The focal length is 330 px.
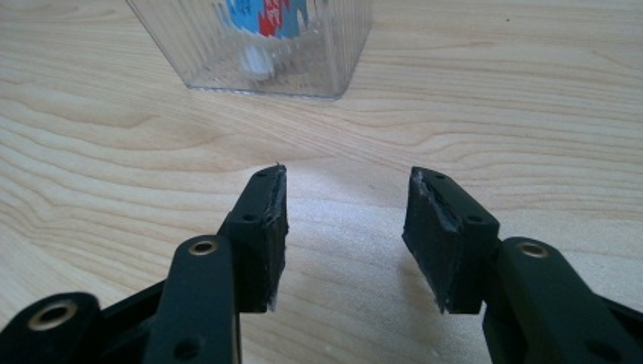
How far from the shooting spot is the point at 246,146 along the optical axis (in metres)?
0.162

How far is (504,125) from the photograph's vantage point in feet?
0.470

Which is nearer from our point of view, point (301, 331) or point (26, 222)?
point (301, 331)

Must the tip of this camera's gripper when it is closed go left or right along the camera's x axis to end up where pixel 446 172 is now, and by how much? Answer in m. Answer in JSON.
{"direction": "right", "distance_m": 0.043}

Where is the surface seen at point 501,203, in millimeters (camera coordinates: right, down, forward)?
(68, 8, 123)

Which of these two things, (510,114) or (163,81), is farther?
(163,81)

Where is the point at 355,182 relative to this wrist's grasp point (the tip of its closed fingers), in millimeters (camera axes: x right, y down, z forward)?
(6, -6, 27)

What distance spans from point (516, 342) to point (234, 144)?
0.138 meters

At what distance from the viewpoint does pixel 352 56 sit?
0.564ft

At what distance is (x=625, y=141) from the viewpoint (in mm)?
129

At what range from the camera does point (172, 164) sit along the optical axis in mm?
164

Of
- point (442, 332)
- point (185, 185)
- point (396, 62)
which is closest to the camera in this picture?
point (442, 332)

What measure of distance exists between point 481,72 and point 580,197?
0.076 metres

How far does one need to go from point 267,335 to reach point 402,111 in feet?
0.370

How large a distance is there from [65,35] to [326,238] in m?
0.291

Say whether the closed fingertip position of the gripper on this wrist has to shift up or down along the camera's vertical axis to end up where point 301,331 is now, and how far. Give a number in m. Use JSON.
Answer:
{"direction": "down", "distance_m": 0.044}

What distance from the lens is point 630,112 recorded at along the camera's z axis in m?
0.136

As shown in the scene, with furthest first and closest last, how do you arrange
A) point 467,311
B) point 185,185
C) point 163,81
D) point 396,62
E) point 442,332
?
point 163,81 > point 396,62 > point 185,185 > point 442,332 > point 467,311

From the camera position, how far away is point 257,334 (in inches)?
4.42

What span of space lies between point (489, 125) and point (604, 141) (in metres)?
0.042

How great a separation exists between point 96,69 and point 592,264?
295mm

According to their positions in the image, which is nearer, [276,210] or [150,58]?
[276,210]

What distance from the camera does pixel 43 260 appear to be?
0.474 feet

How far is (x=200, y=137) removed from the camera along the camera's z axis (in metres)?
0.171

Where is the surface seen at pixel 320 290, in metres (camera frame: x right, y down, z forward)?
(0.000, 0.039, 0.117)

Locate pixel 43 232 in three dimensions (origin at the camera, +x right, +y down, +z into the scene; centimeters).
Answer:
(-13.0, 2.4, 15.3)

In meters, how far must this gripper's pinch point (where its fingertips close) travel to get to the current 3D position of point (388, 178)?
0.033
